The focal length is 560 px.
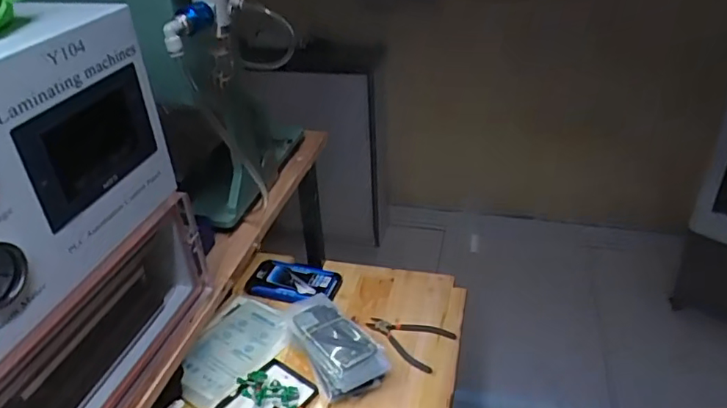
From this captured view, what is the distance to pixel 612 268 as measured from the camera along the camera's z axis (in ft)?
5.906

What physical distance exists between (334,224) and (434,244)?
37.8 cm

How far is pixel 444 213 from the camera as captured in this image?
203.1cm

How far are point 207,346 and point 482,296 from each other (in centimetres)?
140.5

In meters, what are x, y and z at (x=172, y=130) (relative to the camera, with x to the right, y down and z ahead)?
(-0.250, -0.097, 0.734)

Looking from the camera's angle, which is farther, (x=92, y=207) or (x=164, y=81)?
(x=164, y=81)

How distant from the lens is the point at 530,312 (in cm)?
209.3

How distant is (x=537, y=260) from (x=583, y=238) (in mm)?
205

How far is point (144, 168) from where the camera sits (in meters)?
0.500

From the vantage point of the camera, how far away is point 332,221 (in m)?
2.064

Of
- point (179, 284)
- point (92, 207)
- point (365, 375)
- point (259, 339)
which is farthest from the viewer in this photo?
point (259, 339)

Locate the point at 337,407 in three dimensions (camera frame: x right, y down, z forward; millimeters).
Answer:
(-39, 304, 834)

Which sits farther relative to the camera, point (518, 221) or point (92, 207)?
point (518, 221)

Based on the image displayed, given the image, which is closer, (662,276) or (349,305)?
(349,305)

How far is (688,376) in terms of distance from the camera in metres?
1.621

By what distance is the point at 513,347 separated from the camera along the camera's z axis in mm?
2158

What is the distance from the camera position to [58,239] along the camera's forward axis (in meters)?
0.415

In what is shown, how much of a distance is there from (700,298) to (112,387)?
1628 mm

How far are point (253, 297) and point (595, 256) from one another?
1259mm

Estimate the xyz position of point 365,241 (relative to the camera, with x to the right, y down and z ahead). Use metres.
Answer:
(0.007, 0.140, 2.108)

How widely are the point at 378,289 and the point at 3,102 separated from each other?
763mm

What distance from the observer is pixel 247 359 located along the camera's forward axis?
3.027ft

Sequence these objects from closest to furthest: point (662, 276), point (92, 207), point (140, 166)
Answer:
point (92, 207), point (140, 166), point (662, 276)
